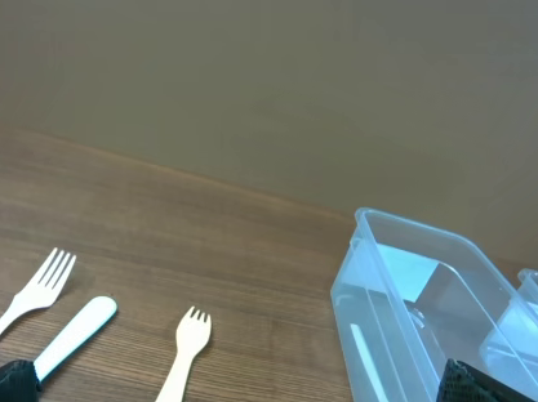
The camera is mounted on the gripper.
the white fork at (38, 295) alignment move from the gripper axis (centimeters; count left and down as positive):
[15.9, 11.7]
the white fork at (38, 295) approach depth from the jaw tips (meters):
0.203
